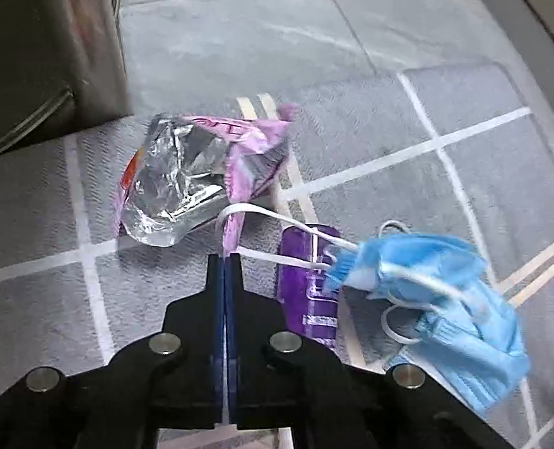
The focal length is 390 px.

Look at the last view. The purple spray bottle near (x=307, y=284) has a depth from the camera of 19.4 cm.
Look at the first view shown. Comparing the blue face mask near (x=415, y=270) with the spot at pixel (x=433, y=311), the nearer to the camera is the blue face mask near (x=415, y=270).
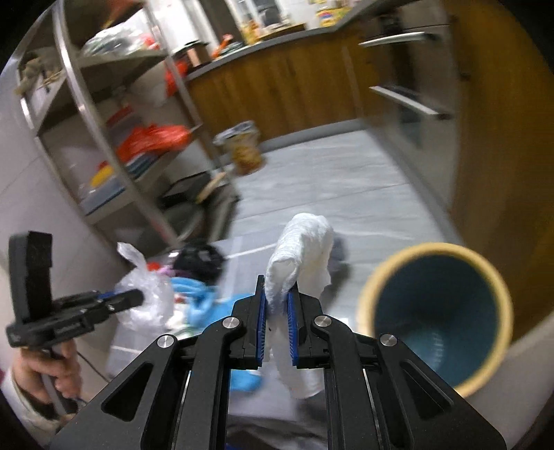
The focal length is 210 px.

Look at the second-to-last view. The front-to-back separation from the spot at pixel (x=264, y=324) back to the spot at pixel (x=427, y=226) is 15.6 cm.
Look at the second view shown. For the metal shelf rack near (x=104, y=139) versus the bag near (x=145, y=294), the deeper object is the metal shelf rack.
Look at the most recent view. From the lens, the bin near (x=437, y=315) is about 26.8 cm away.
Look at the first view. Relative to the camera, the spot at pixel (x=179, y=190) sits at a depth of 18.0 cm.
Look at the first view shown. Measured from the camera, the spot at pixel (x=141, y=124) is 22.6 cm away.
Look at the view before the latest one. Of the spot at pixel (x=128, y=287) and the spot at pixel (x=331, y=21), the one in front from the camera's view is the spot at pixel (x=128, y=287).
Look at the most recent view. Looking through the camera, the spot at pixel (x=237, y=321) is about 8.0 cm away.
